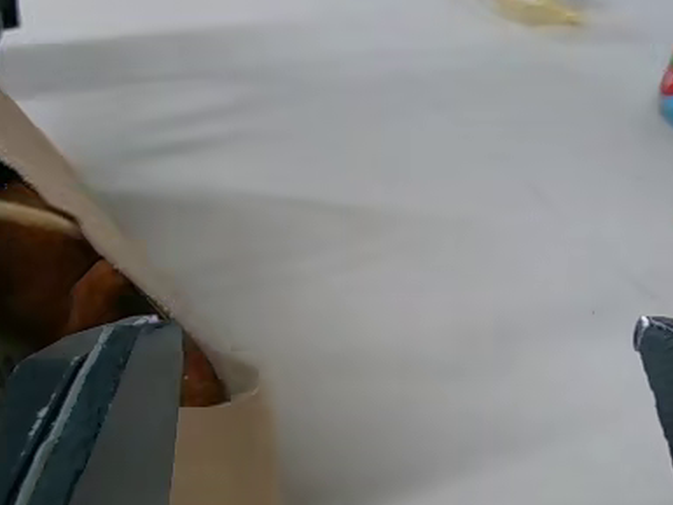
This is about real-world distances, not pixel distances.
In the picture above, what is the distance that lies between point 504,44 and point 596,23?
89mm

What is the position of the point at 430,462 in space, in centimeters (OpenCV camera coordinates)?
(3.7, 8.2, 26.7)

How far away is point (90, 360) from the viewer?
0.248 ft

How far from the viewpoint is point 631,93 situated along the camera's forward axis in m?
0.474

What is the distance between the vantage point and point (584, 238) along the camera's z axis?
0.366 metres

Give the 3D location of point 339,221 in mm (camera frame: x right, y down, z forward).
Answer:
(2, -17, 367)

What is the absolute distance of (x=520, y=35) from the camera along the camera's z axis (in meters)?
0.523

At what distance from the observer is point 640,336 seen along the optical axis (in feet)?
0.341

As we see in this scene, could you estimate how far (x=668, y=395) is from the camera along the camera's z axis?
9.5 cm

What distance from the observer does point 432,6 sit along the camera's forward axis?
1.806 ft

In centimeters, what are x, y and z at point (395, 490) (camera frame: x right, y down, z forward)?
(2.3, 9.0, 25.9)

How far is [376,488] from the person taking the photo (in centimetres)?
25.9

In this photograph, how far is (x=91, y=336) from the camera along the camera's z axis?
0.272 feet
